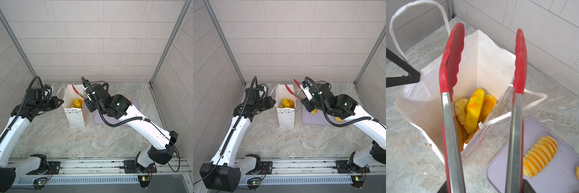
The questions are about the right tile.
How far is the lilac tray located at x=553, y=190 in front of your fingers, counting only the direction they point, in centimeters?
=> For the fingertips to be even with the lilac tray located at x=553, y=190, the arm must advance 19.9 cm.
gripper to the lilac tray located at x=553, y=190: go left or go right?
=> In this image, the lilac tray located at x=553, y=190 sits on the gripper's right.
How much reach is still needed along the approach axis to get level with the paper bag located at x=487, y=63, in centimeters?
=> Depth-wise, along the approach, the paper bag located at x=487, y=63 lies in front of the fingers by 26.0 cm.
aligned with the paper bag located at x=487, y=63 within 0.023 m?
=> no
